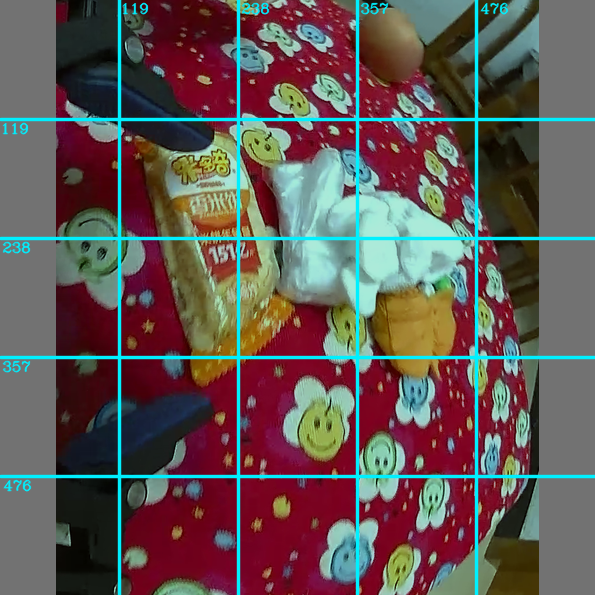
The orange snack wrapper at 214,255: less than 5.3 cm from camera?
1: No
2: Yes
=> 1
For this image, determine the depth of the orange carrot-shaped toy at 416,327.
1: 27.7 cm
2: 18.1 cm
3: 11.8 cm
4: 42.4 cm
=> 2
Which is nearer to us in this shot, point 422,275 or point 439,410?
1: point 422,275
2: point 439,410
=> 1
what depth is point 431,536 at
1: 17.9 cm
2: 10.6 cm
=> 1
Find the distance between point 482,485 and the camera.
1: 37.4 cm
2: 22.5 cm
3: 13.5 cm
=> 2
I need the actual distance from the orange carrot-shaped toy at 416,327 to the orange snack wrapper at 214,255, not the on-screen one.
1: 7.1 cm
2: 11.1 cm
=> 2
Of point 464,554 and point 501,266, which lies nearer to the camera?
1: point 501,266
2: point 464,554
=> 2
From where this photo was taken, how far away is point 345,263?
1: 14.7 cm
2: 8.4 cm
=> 1
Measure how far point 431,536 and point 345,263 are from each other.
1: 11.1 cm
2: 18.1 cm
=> 2
